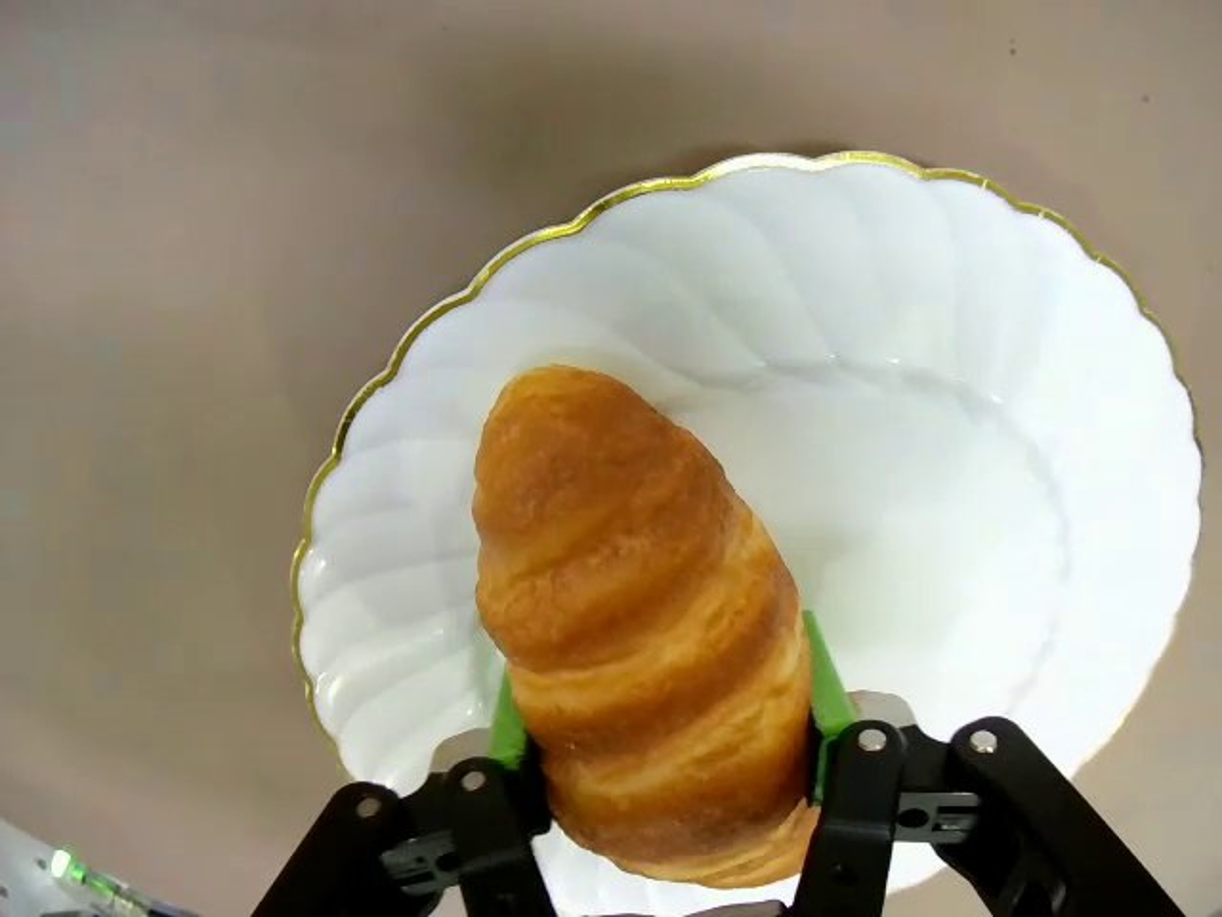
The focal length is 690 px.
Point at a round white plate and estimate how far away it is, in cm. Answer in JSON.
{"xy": [917, 383], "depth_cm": 11.7}
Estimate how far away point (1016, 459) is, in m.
0.124
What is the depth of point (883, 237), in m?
0.103
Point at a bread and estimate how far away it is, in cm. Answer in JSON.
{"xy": [640, 619], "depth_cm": 10.1}
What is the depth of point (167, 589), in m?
0.149
